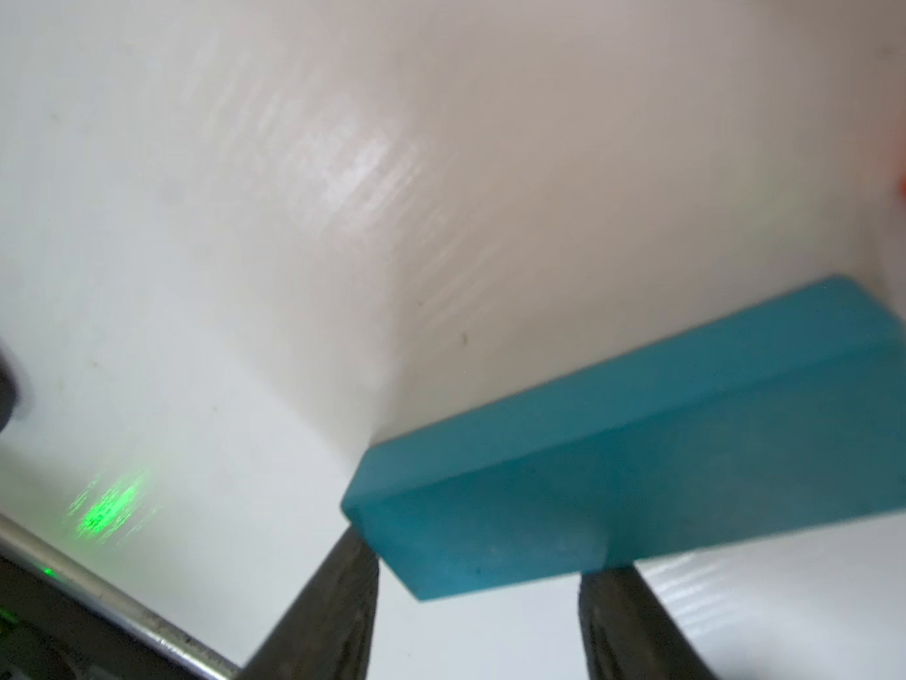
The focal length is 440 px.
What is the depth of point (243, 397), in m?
0.10
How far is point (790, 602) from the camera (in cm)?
9.3
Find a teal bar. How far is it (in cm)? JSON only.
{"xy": [652, 417], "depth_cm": 6.3}
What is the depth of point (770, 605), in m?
0.10
